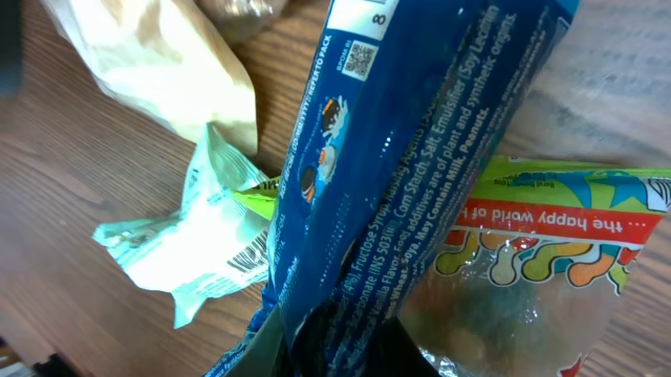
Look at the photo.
What's the depth to the spot at pixel column 652, row 44?
107 millimetres
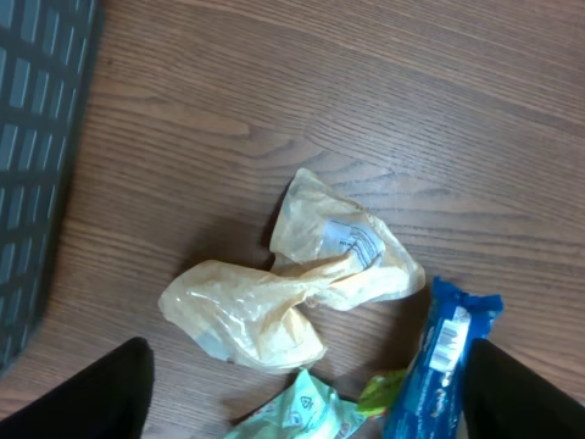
What's the depth to the spot at pixel column 356, row 95?
345 millimetres
